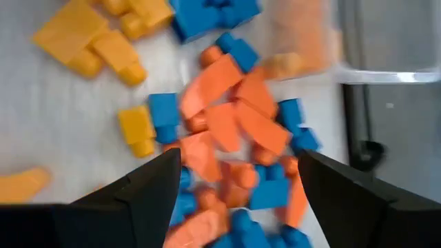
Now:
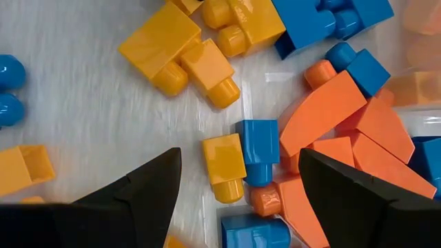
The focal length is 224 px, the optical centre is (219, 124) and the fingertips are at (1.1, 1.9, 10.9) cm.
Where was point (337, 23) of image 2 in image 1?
[222, 16]
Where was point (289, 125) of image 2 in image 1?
[186, 97]
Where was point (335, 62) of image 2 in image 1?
[223, 46]
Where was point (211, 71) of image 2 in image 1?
[119, 57]
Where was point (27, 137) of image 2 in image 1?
out of view
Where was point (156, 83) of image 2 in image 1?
[72, 68]
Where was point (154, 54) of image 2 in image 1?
[67, 42]
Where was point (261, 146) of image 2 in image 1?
[165, 113]
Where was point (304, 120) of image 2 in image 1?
[197, 92]
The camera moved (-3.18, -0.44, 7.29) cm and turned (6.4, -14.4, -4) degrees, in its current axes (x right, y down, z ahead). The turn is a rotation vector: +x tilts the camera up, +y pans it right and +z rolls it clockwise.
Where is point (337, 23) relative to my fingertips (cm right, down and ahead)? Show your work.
Same point in image 1: (222, 16)
Lens distortion: small
Corrected for the turn = (222, 16) rotated by (-6.4, 14.4, 4) degrees = (285, 44)
Shift in x = 285 - 337 = -52 px
Pixels from centre = 285 - 219 = 66 px
Depth = (focal length * move right - pixels from centre * move ahead) / shift = (224 * (-3.18) - 66 * 7.29) / (-52) = (-712.32 - 481.14) / (-52) = -1193.46 / (-52) = 23.0 cm
Right of the camera: about 12.4 cm
Down from the camera: about -10.5 cm
Offset = (right, down, depth) - fingertips = (12.4, -10.5, 23.0) - (1.1, 1.9, 10.9) = (11.3, -12.4, 12.1) cm
Would closing now pinch that exact spot? no
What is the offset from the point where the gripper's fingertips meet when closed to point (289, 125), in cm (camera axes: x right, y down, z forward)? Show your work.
Same point in image 1: (186, 97)
Lens distortion: small
Corrected for the turn = (186, 97) rotated by (-6.4, 14.4, 4) degrees = (244, 122)
Shift in x = 244 - 289 = -45 px
Pixels from centre = 244 - 219 = 25 px
Depth = (focal length * move right - pixels from centre * move ahead) / shift = (224 * (-3.18) - 25 * 7.29) / (-45) = (-712.32 - 182.25) / (-45) = -894.57 / (-45) = 19.9 cm
Right of the camera = (x - centre x) * depth / focal length = (289 - 219) * 19.9 / 224 = 6.2 cm
Down from the camera = (y - centre y) * depth / focal length = (125 - 124) * 19.9 / 224 = 0.1 cm
Offset = (right, down, depth) - fingertips = (6.2, 0.1, 19.9) - (1.1, 1.9, 10.9) = (5.1, -1.8, 9.0) cm
Would closing now pinch that exact spot? no
